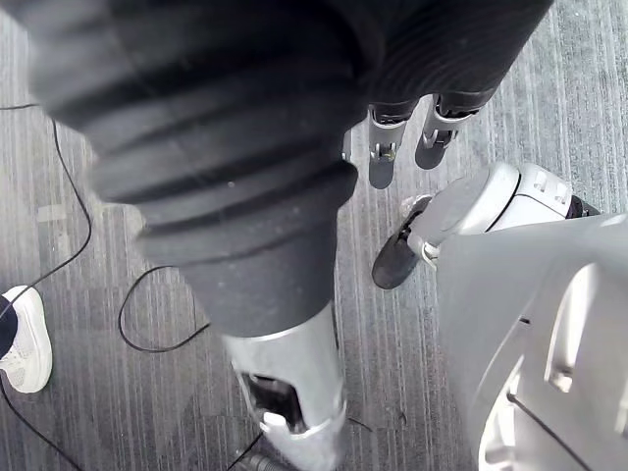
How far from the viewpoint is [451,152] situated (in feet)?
1.87

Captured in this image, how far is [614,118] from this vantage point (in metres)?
0.52

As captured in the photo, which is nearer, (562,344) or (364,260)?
(562,344)

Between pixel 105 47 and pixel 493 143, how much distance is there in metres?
0.66

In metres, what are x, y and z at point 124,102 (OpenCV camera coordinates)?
(-0.026, -0.021, 0.042)

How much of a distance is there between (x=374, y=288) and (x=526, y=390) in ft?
1.72

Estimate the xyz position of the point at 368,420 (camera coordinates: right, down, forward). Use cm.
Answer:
(13.1, 36.3, 62.3)

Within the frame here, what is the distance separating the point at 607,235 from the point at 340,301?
1.806 feet

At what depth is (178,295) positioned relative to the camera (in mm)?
715

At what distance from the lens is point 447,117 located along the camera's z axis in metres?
0.15

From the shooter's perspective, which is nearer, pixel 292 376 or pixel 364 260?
pixel 292 376

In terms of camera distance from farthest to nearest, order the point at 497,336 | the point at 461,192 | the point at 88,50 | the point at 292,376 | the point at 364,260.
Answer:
the point at 364,260 → the point at 461,192 → the point at 497,336 → the point at 292,376 → the point at 88,50

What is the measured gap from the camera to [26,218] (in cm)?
81.9

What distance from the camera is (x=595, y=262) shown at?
85 mm

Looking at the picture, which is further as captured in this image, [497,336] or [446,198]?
[446,198]

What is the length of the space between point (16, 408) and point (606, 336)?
4.157 feet

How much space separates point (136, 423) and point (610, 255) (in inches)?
36.63

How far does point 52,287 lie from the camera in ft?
2.61

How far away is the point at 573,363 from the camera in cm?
8.1

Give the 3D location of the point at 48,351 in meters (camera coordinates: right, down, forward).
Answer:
(-0.684, 0.277, 0.781)

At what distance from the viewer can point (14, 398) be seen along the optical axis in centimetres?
83.4

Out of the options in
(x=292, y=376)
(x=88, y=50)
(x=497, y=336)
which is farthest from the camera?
(x=497, y=336)

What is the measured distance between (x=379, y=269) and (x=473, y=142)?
0.30 metres
